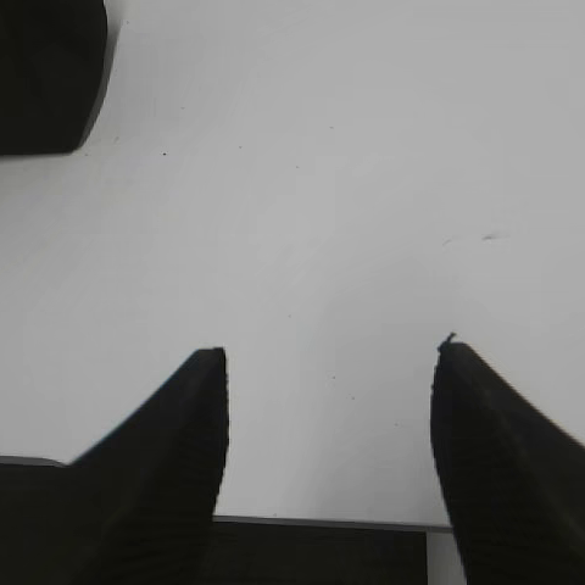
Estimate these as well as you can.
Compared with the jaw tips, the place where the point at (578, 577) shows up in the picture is lower.
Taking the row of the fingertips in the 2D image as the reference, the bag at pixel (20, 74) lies above it.
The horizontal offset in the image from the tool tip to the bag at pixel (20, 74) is 0.19 m left.
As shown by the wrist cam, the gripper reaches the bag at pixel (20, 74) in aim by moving up.
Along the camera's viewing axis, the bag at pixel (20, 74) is 0.38 m out.
